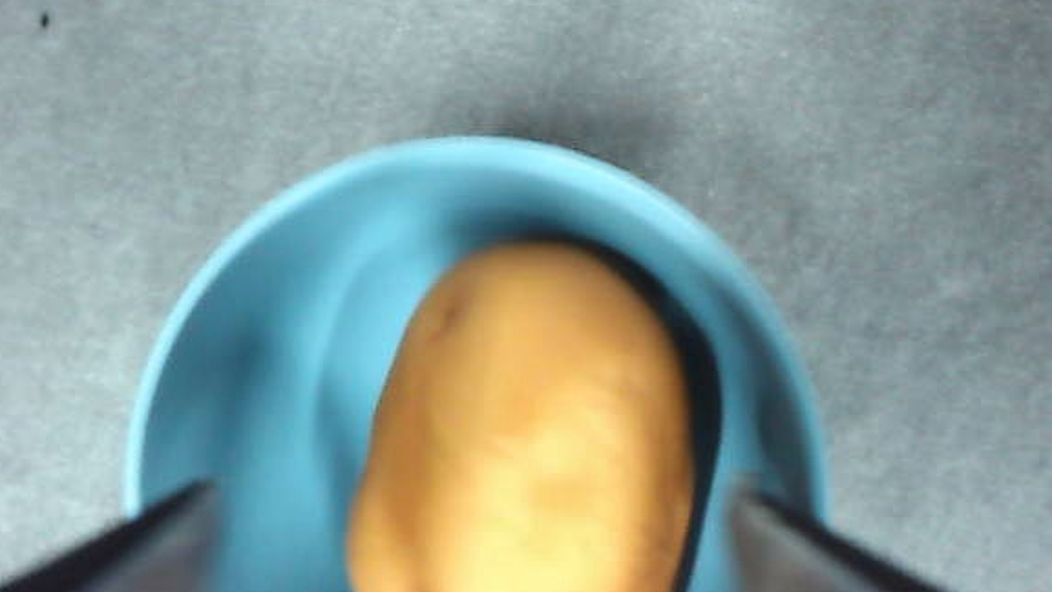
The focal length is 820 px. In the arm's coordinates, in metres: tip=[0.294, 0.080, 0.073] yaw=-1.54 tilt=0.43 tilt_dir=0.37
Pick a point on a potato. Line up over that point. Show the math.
Potato: at (525, 488)
Spot straight below the gripper: (484, 496)
Offset right in the image: about 0.006 m
Offset up in the image: about 0.001 m
Image right, in the arm's axes = (cos(yaw), sin(yaw)) = (cos(-1.54), sin(-1.54)) = (0.031, -1.000)
Image up, in the arm's axes = (-sin(yaw), cos(yaw)) = (1.000, 0.031)
Move = offset right * image right + offset up * image up = 0.006 * (0.031, -1.000) + 0.001 * (1.000, 0.031) = (0.001, -0.006) m
New position = tip + move = (0.294, 0.080) + (0.001, -0.006) = (0.295, 0.074) m
Length of the move = sqrt(0.001^2 + (-0.006)^2) = 0.006 m
Lined up already (within 0.02 m)? 0.006 < 0.02, so yes
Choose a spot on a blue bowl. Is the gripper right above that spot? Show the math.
Blue bowl: at (251, 452)
Spot straight below the gripper: (484, 496)
Offset right in the image: about -0.056 m
Offset up in the image: about 0.002 m
Image right, in the arm's axes = (cos(yaw), sin(yaw)) = (cos(-1.54), sin(-1.54)) = (0.031, -1.000)
Image up, in the arm's axes = (-sin(yaw), cos(yaw)) = (1.000, 0.031)
Move = offset right * image right + offset up * image up = -0.056 * (0.031, -1.000) + 0.002 * (1.000, 0.031) = (0.000, 0.056) m
New position = tip + move = (0.294, 0.080) + (0.000, 0.056) = (0.294, 0.136) m
Length of the move = sqrt(0.000^2 + 0.056^2) = 0.056 m
Lined up (within 0.02 m)? 0.056 >= 0.02, so no
